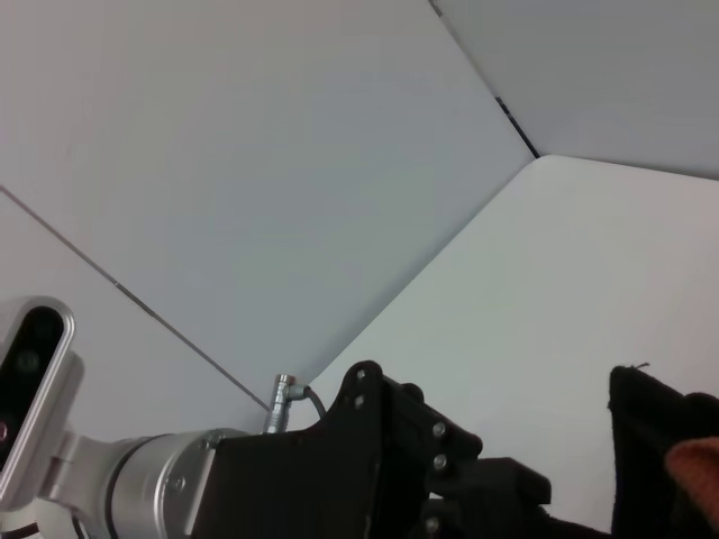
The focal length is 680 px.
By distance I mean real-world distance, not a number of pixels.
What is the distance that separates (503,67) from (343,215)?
21.7cm

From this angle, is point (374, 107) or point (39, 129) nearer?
point (39, 129)

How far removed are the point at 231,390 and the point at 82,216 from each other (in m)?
0.227

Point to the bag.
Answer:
[648,421]

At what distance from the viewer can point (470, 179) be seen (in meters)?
0.742

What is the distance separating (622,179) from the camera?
0.619 meters

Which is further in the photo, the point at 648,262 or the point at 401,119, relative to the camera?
the point at 401,119

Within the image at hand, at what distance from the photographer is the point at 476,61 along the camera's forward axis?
70.3 cm

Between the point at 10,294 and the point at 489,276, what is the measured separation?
16.81 inches

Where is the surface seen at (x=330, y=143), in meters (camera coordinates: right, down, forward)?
(-0.036, -0.126, 0.668)

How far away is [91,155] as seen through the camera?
1.936 ft

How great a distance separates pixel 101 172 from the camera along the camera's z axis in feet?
1.958

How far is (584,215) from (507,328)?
0.135 metres

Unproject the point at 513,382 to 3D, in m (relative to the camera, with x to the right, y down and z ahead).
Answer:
(0.112, 0.085, 0.518)

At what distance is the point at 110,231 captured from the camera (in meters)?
0.614

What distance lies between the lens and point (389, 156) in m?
0.697

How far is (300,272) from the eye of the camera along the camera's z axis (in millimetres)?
694

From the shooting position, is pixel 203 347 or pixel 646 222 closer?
pixel 646 222
